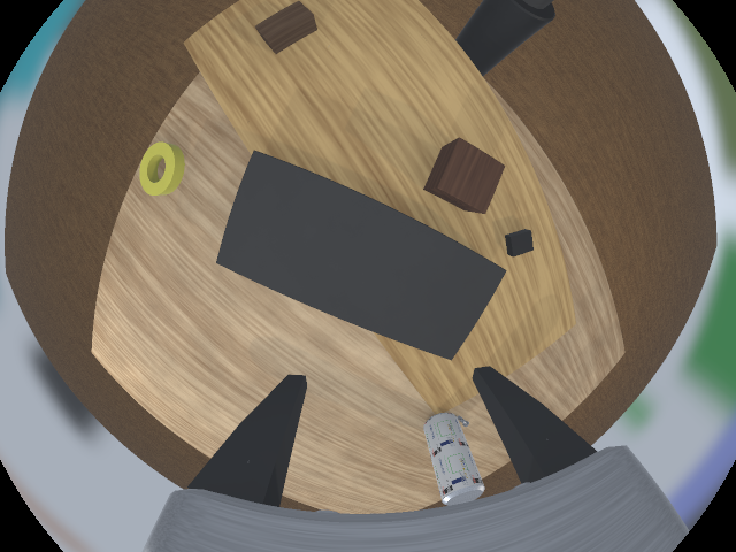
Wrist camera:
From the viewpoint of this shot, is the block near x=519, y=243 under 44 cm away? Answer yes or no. Yes
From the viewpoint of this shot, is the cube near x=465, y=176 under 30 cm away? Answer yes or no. Yes
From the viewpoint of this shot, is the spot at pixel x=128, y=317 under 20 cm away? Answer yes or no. No
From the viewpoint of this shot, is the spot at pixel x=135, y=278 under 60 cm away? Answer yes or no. Yes
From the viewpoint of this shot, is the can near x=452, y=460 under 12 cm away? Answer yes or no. No
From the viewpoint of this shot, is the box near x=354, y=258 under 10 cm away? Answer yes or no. No
